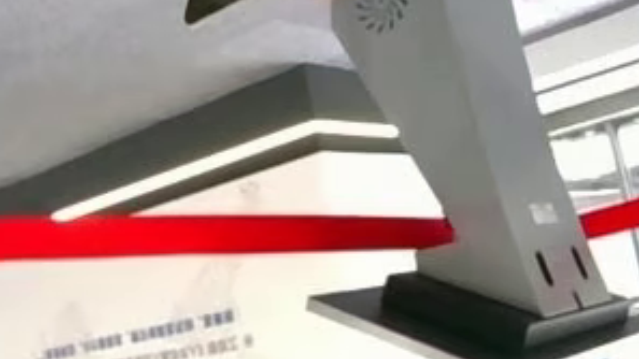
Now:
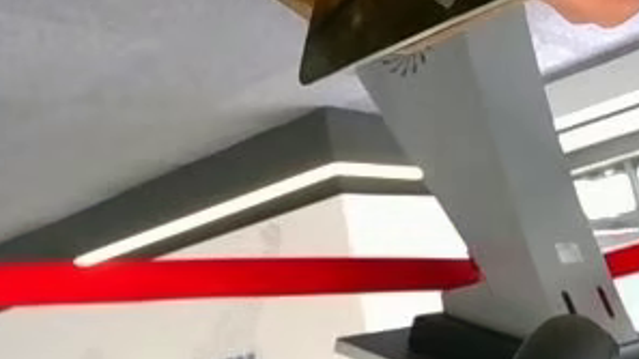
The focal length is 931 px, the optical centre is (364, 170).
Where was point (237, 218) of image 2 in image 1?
[216, 174]
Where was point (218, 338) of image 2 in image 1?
[196, 294]
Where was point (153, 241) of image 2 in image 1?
[132, 197]
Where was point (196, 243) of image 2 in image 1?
[175, 200]
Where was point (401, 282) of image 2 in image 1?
[376, 241]
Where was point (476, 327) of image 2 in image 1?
[448, 286]
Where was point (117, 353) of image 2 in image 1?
[95, 308]
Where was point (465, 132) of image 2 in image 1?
[442, 90]
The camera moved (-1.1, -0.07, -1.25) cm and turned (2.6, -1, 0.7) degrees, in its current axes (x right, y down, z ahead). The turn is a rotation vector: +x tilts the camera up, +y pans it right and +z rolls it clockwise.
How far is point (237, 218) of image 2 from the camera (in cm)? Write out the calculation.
Match in image 1: (216, 174)
Lens distortion: small
Corrected for the turn = (216, 174) rotated by (-2.6, 1, -0.7) degrees = (233, 218)
Disparity in x = 233 - 237 = -4 px, too small to triangulate
Depth by eye ≈ 317.3 cm
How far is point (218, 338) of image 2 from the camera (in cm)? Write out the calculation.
Match in image 1: (196, 294)
Lens distortion: small
Corrected for the turn = (196, 294) rotated by (-2.6, 1, -0.7) degrees = (213, 339)
Disparity in x = 213 - 218 = -5 px, too small to triangulate
Depth by eye ≈ 345.9 cm
